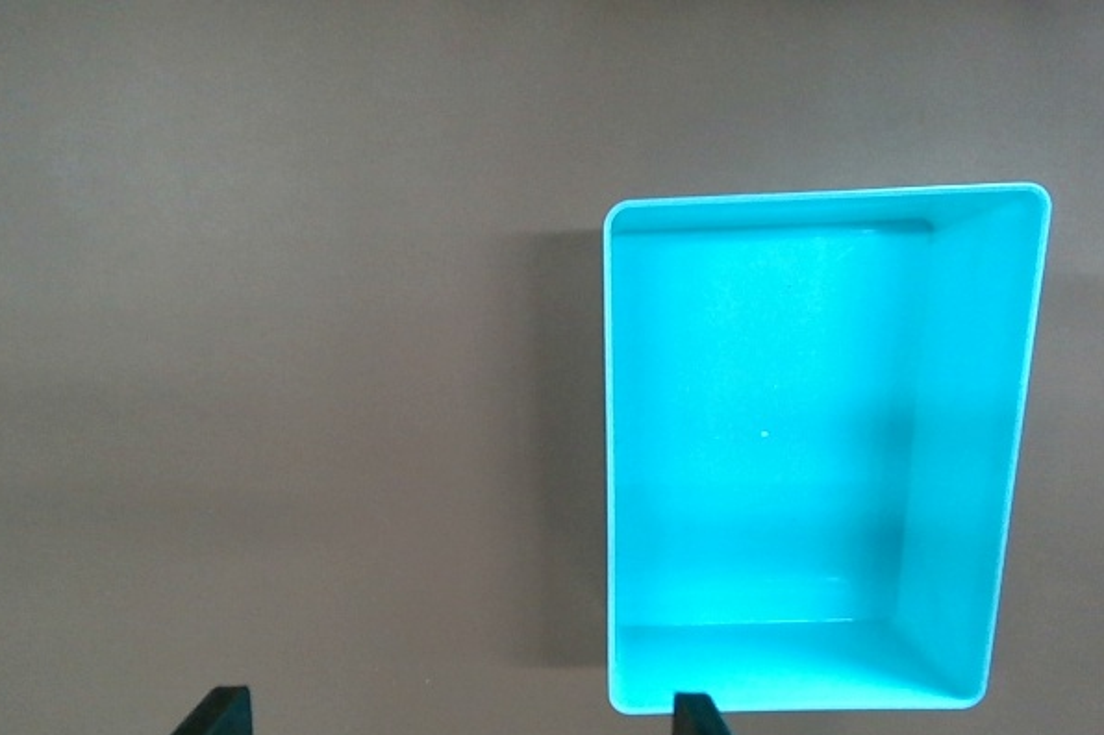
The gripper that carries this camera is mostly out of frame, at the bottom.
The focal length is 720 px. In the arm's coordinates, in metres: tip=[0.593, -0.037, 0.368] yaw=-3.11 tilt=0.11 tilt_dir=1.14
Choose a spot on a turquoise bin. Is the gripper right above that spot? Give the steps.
Turquoise bin: pixel (817, 352)
Where the gripper would land: (521, 419)
Gap right in the picture: about 0.209 m
Gap up in the picture: about 0.049 m
Picture right, in the arm's axes = (cos(yaw), sin(yaw)) = (cos(-3.11), sin(-3.11)) = (-1.000, -0.032)
Picture up, in the arm's axes = (-sin(yaw), cos(yaw)) = (0.032, -1.000)
Move = gap right * picture right + gap up * picture up = 0.209 * (-1.000, -0.032) + 0.049 * (0.032, -1.000) = (-0.207, -0.056) m
Goal = tip + move = (0.593, -0.037) + (-0.207, -0.056) = (0.386, -0.093) m
Distance to move = sqrt((-0.207)^2 + (-0.056)^2) = 0.214 m
Lined up (within 0.02 m)? 0.214 >= 0.02, so no
